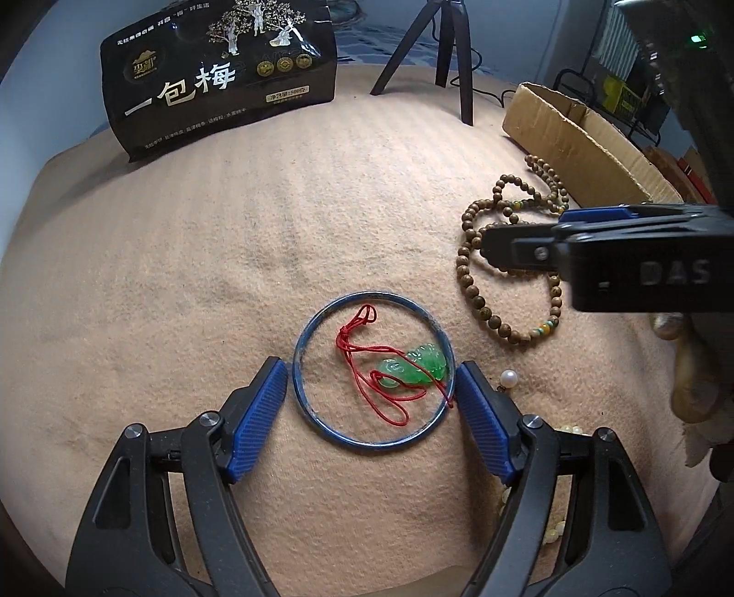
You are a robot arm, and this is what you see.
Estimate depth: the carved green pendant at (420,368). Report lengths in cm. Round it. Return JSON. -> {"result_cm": 11}
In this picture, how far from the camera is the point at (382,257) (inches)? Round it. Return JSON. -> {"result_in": 6}
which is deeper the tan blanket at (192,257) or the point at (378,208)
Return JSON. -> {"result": "point at (378,208)"}
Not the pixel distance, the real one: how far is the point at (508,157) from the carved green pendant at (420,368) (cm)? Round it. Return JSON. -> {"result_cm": 22}
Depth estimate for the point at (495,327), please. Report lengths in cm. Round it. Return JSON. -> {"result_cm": 13}
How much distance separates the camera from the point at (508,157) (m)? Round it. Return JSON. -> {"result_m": 0.22}
